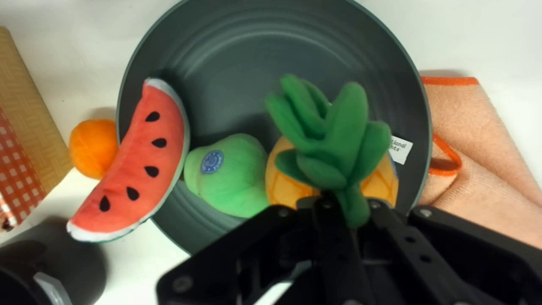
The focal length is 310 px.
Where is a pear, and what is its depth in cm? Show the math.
Position in the image: (228, 177)
Endpoints: (224, 138), (227, 214)
Size in the image = √((227 - 224)² + (214 - 138)²) = 76 px
Actual size ≈ 6.0 cm
Distance = focal length × actual size / size in the image = 310 × 6.0 / 76 = 24.5 cm
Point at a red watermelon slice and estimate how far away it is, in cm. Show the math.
Position in the image: (139, 164)
Endpoints: (100, 241), (179, 97)
Size in the image = √((179 - 100)² + (241 - 97)²) = 164 px
Actual size ≈ 12.1 cm
Distance = focal length × actual size / size in the image = 310 × 12.1 / 164 = 22.9 cm
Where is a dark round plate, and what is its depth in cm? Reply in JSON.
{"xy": [253, 76], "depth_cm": 25.4}
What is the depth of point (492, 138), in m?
0.235
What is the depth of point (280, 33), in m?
0.235
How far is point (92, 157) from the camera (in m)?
0.265
